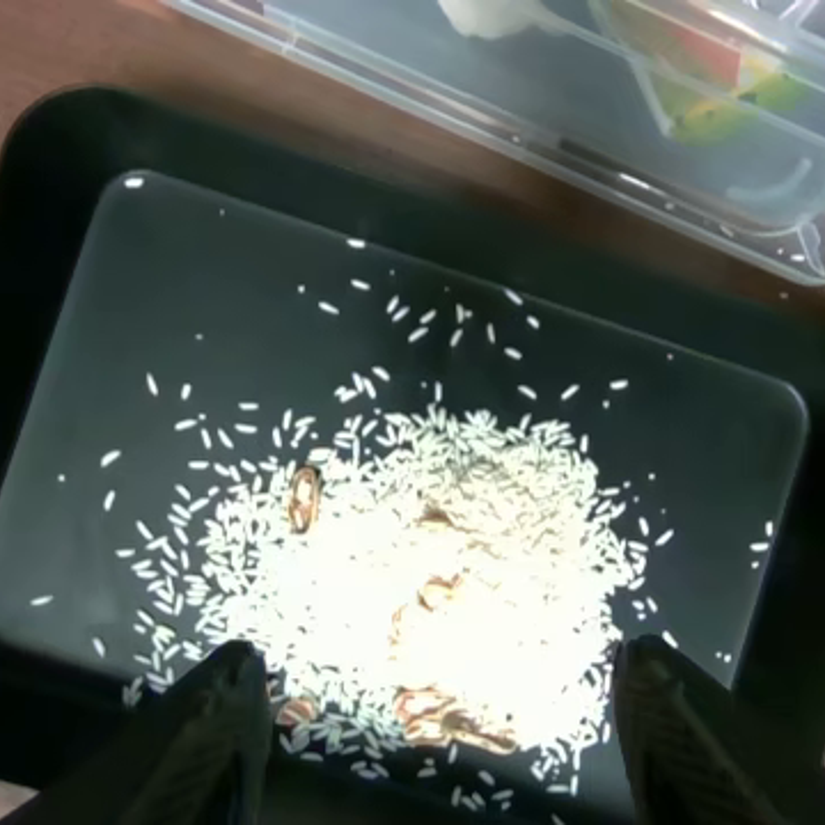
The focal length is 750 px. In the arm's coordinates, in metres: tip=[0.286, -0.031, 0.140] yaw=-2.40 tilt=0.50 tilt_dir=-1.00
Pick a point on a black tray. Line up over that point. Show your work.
Black tray: pixel (766, 404)
Going straight down, the gripper lands at: (387, 536)
Offset right in the picture ≈ 0.128 m
Offset up in the picture ≈ 0.045 m
Picture right, in the arm's axes = (cos(yaw), sin(yaw)) = (cos(-2.40), sin(-2.40)) = (-0.737, -0.675)
Picture up, in the arm's axes = (-sin(yaw), cos(yaw)) = (0.675, -0.737)
Move = offset right * picture right + offset up * picture up = 0.128 * (-0.737, -0.675) + 0.045 * (0.675, -0.737) = (-0.064, -0.120) m
Target = tip + move = (0.286, -0.031) + (-0.064, -0.120) = (0.222, -0.151) m
Length of the move = sqrt((-0.064)^2 + (-0.120)^2) = 0.136 m
Lined up already (within 0.02 m)? 0.136 >= 0.02, so no
